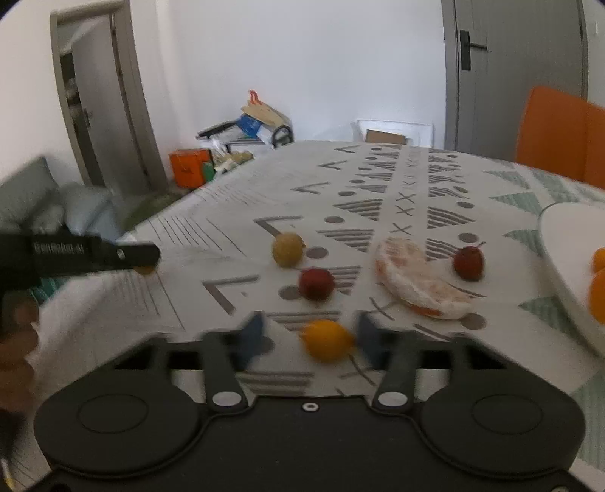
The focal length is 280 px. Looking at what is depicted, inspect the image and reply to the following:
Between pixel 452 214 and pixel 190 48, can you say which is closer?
pixel 452 214

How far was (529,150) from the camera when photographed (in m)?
0.467

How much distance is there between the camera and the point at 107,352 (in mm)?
160

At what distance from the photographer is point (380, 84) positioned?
4.623 feet

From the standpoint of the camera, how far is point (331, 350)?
145 mm

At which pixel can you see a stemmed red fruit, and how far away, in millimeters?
[469, 262], 183 millimeters

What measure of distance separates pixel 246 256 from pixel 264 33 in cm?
193.0

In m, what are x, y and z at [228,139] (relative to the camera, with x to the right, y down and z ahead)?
(-0.589, -0.799, 1.868)

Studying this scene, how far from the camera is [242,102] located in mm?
1861

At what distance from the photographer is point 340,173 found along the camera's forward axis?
1.192ft

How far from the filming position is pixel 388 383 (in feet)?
0.205

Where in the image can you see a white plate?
(560, 242)

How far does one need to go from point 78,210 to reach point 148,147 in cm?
136.2

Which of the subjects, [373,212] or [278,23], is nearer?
[373,212]

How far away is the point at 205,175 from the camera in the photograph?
218.1cm

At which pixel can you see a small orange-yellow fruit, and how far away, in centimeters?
(328, 340), 14.7 centimeters

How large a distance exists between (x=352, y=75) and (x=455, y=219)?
5.175 feet

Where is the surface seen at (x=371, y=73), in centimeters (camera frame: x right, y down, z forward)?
(35.4, -103.1, 139.4)

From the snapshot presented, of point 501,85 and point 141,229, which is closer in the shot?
point 141,229

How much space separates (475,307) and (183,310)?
208mm
